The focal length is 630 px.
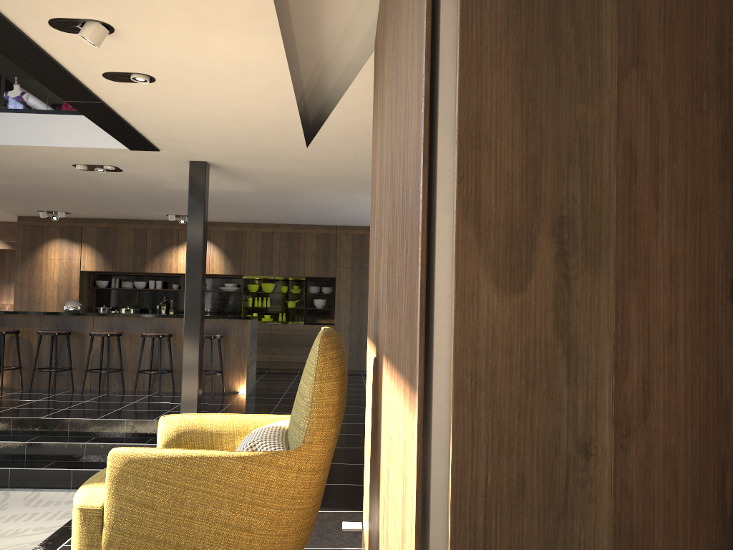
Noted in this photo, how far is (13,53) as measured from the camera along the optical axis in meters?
3.86

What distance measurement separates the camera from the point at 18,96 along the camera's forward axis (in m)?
25.4

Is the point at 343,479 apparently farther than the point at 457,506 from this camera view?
Yes

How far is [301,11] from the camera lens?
3.94 m

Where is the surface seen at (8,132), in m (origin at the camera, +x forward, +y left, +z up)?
(6.21, 3.50, 1.47)

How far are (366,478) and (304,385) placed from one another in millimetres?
1087

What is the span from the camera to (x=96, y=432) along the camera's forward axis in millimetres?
6404

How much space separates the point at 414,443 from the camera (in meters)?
1.19

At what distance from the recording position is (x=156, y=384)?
856cm

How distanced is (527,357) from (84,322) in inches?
333

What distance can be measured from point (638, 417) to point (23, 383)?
29.5 feet

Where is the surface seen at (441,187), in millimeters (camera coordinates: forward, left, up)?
(1204, -142, 181)

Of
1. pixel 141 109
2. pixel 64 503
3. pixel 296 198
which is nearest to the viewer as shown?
pixel 141 109

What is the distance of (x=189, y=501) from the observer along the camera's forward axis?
2168 mm

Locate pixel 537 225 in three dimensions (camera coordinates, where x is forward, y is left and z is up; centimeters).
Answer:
(119, -32, 11)

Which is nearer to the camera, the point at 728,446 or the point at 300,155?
the point at 728,446

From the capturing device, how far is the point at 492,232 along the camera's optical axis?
3.88 feet

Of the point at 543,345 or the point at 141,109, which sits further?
the point at 141,109

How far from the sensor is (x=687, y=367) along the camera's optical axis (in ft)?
3.90

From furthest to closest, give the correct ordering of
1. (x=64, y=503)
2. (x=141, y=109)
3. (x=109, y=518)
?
1. (x=64, y=503)
2. (x=141, y=109)
3. (x=109, y=518)

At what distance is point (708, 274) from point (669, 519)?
1.51ft

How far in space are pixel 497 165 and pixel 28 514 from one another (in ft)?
17.6

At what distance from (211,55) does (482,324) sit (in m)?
3.27
